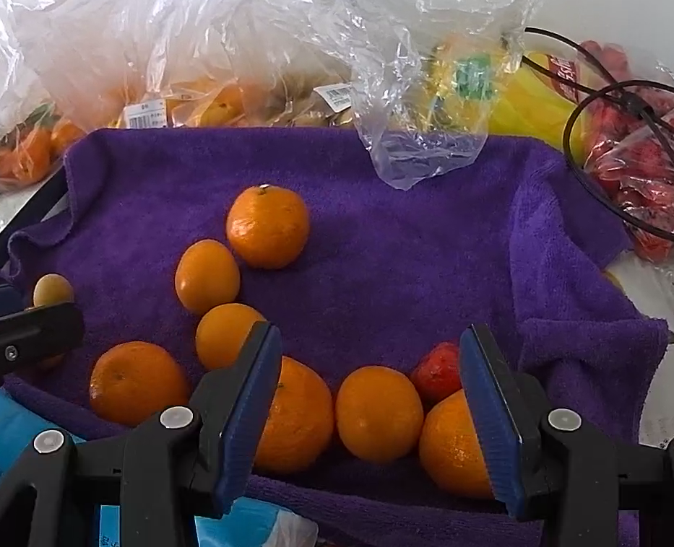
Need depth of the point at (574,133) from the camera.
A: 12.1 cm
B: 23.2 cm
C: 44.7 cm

B

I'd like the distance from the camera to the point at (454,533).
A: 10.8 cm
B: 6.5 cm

A

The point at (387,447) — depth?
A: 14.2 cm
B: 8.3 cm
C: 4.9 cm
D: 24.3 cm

A

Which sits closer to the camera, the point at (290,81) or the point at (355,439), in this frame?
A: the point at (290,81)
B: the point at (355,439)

B

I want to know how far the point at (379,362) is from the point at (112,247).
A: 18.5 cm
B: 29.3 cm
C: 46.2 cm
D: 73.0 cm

A

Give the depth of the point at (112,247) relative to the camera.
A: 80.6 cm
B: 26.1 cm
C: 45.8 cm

B

